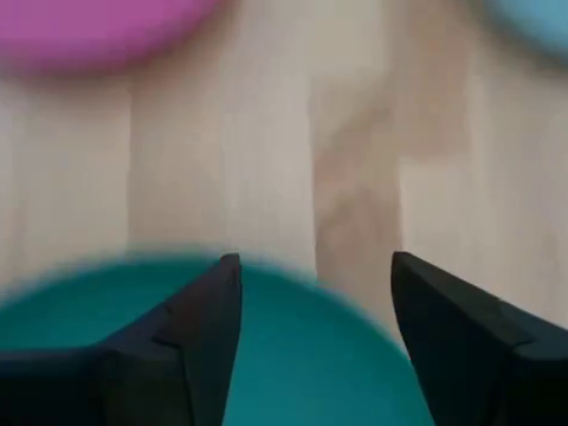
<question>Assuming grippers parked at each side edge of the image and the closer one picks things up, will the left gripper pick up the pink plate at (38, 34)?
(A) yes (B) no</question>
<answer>(A)</answer>
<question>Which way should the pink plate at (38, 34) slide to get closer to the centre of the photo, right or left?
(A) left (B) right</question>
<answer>(B)</answer>
